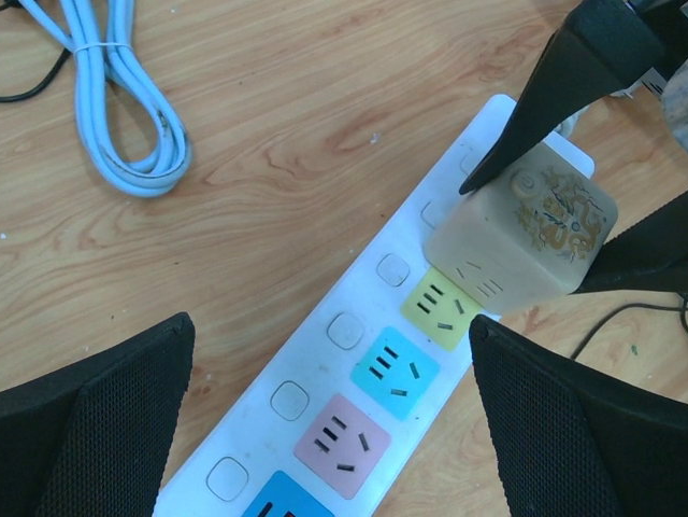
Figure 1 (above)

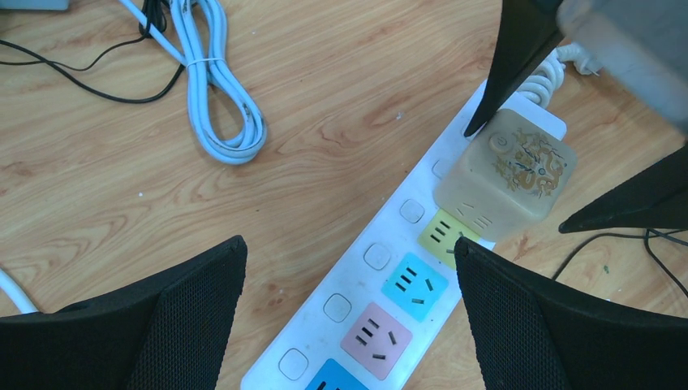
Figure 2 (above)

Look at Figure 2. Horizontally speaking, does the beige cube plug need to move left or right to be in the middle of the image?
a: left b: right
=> a: left
